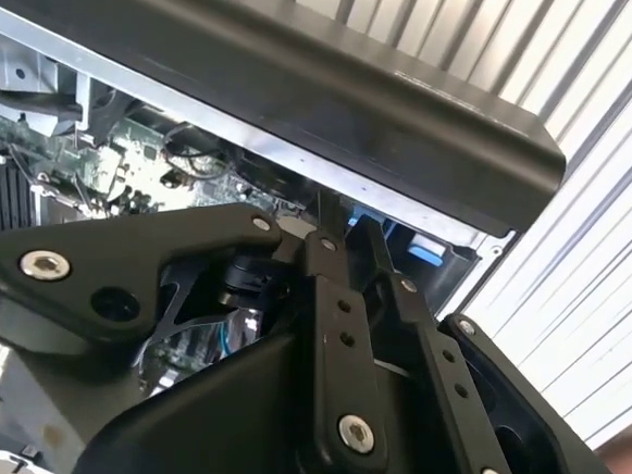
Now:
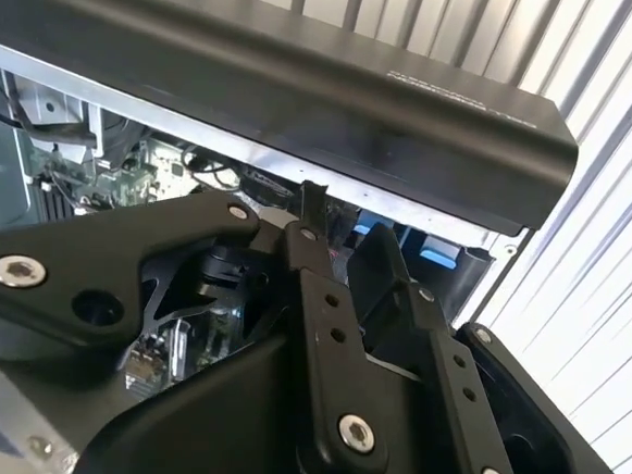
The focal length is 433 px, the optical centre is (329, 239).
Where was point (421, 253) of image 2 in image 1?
[409, 249]
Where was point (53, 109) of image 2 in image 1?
[24, 76]
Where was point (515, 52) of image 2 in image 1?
[498, 63]
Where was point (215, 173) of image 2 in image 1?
[191, 159]
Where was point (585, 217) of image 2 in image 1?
[549, 225]
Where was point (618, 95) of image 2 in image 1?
[588, 112]
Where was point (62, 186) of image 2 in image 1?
[20, 160]
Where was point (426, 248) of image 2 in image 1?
[415, 245]
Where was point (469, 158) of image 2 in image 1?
[467, 159]
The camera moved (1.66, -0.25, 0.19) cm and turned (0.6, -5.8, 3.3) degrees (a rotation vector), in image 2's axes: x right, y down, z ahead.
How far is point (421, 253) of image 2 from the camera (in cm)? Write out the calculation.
In image 1: (409, 249)
Lens distortion: small
Without the rotation = (409, 249) rotated by (-0.6, 5.8, -3.3) degrees = (456, 248)
Disparity in x = 456 - 421 = 35 px
Pixels from centre = 456 - 329 = 127 px
Depth = (focal length * move right - pixels from centre * move ahead) / disparity = (433 * 1.66 - 127 * 0.19) / 35 = (718.78 - 24.13) / 35 = 694.65 / 35 = 19.8 cm
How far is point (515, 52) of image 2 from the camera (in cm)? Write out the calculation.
In image 1: (498, 63)
Lens distortion: small
Without the rotation = (498, 63) rotated by (-0.6, 5.8, -3.3) degrees = (539, 49)
Disparity in x = 539 - 515 = 24 px
Pixels from centre = 539 - 329 = 210 px
Depth = (focal length * move right - pixels from centre * move ahead) / disparity = (433 * 1.66 - 210 * 0.19) / 24 = (718.78 - 39.9) / 24 = 678.88 / 24 = 28.3 cm
